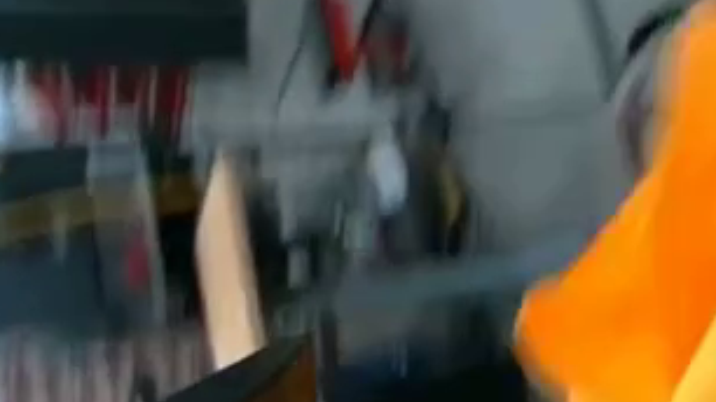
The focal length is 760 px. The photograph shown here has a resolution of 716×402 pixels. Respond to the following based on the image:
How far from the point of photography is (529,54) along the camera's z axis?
1.934 metres

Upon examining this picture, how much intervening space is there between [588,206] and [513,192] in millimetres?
363

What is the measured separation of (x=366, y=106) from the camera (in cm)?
275.9

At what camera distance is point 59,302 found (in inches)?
90.71

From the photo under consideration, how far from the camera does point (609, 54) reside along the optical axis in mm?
1609

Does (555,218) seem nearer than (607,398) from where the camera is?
No

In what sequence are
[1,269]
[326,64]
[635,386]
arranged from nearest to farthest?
1. [635,386]
2. [1,269]
3. [326,64]

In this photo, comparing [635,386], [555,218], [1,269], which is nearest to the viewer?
[635,386]

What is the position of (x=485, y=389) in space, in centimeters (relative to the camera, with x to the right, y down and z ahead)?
(36.0, 53.2, 209.7)

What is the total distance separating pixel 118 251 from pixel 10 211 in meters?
0.291

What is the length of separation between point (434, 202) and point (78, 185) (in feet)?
3.407

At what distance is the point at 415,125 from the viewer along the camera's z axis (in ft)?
8.373

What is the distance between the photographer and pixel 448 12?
235.1 centimetres

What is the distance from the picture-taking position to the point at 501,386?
210.6cm

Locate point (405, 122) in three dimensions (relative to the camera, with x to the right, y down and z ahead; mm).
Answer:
(168, -260, 2555)

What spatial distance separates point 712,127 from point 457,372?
1.990m

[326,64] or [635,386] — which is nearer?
[635,386]

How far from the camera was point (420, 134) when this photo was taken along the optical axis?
254.2 centimetres

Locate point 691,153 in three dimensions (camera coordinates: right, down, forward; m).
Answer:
(0.088, -0.013, 0.190)

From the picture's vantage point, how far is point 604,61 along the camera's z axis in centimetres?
163.2

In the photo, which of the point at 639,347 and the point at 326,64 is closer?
the point at 639,347

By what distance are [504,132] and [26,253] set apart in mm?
1365

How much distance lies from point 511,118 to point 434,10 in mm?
560
